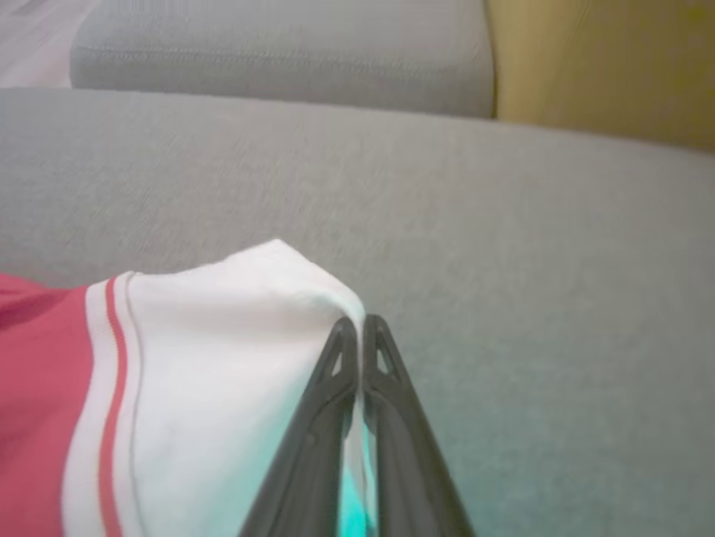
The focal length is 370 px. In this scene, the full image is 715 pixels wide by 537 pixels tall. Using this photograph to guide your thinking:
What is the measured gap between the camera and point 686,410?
157 millimetres

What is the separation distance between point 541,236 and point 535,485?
0.136 metres

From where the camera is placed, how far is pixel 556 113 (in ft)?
1.293

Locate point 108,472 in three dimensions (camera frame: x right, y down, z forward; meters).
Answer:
(-0.090, 0.073, 0.123)

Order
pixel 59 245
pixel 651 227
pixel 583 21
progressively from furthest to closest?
pixel 583 21
pixel 651 227
pixel 59 245

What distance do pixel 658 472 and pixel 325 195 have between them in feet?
0.698

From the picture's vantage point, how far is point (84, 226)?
209 mm

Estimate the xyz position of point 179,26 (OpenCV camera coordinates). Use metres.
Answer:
(-0.212, -0.289, 0.451)

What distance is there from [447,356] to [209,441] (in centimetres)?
10.6

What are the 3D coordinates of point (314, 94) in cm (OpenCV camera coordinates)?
(-5.1, -20.4, 44.7)

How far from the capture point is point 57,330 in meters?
0.158

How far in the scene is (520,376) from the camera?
16.3 centimetres

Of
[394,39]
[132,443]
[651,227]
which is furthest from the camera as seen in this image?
[394,39]

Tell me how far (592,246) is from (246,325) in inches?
7.74

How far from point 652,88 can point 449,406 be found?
0.380 meters

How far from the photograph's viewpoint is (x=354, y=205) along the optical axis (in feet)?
0.735

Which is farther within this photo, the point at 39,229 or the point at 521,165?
the point at 521,165

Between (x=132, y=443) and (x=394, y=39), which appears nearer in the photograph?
(x=132, y=443)

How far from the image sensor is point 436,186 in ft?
0.784

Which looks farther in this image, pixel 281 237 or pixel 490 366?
pixel 281 237

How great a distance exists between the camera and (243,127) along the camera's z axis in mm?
277

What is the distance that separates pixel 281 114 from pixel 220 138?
53 mm

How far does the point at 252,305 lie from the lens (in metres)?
0.156
